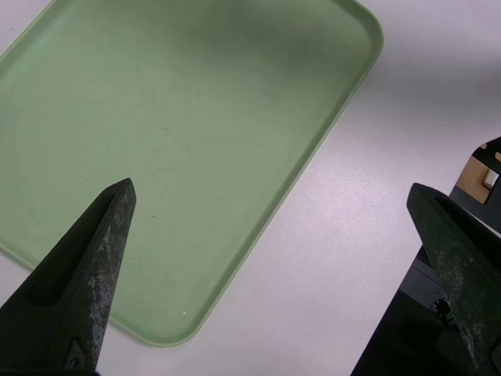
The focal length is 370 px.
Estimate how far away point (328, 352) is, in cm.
33.3
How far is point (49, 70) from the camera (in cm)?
32.4
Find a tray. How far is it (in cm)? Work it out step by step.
Pixel: (182, 95)
Opposite edges: (28, 27), (285, 195)
Size in pixels = √((285 - 28)² + (195 - 27)²) = 307 px
True size ≈ 27.4 cm
Distance = focal length × true size / size in pixels = 370 × 27.4 / 307 = 33.0 cm
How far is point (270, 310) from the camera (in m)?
0.330
